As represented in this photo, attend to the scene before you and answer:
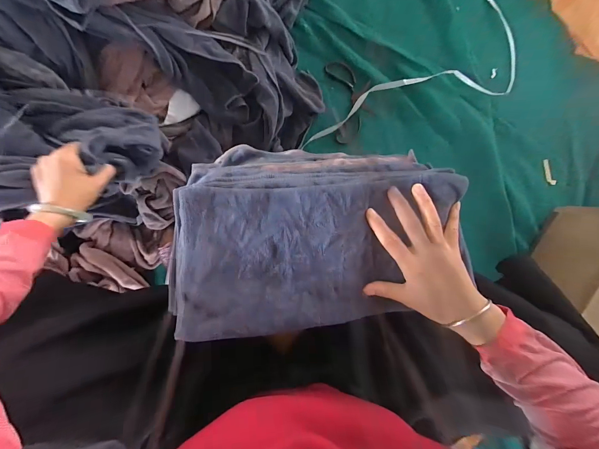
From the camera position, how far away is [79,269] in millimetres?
603

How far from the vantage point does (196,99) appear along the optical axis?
58.2 cm

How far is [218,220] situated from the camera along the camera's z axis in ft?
1.042

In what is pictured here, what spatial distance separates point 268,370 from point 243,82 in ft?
1.702

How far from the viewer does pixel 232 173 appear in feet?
1.180

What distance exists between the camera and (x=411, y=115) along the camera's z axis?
29.33 inches

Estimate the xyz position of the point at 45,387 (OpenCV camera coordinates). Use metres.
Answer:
(-0.252, 0.161, 0.286)

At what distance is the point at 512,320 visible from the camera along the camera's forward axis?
316 mm

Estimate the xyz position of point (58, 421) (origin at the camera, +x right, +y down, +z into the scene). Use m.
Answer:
(-0.238, 0.194, 0.285)

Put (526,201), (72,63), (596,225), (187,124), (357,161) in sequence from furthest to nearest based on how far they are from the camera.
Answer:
(526,201), (596,225), (187,124), (72,63), (357,161)

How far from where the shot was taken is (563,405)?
0.285 metres

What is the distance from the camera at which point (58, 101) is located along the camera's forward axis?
457mm

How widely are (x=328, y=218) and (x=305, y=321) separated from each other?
118mm

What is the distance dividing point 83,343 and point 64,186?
0.681ft

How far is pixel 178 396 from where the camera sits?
359mm

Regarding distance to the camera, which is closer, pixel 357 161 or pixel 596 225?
pixel 357 161

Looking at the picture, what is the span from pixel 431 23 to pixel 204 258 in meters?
0.833

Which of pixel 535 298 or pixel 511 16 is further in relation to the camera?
pixel 511 16

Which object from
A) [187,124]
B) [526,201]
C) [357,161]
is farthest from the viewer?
[526,201]

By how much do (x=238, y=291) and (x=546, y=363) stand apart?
0.327 meters

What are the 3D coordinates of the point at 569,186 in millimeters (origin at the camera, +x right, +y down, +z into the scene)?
(807, -114, 867)

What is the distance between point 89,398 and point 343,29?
2.772 feet

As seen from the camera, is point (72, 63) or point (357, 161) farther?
point (72, 63)
